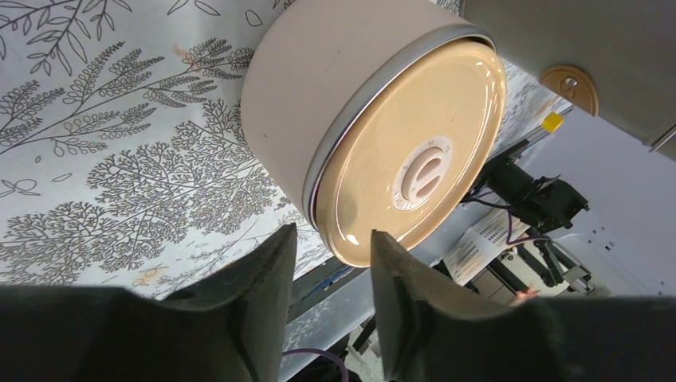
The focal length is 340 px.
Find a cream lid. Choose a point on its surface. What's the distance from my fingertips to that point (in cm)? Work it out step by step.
Where the fingertips would meet: pixel (334, 237), depth: about 14.9 cm
Cream lid: pixel (411, 151), depth: about 14.9 cm
Ahead = object depth - fingertip depth = 14.9 - 14.9 = 0.0 cm
Right of the fingertips: about 3.3 cm
Down from the fingertips: about -3.7 cm
Straight-line distance = sqrt(ahead^2 + right^2 + down^2) = sqrt(0.0^2 + 3.3^2 + (-3.7)^2) = 5.0 cm
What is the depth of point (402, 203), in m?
0.17
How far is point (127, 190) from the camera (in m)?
0.16
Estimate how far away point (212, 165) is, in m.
0.18
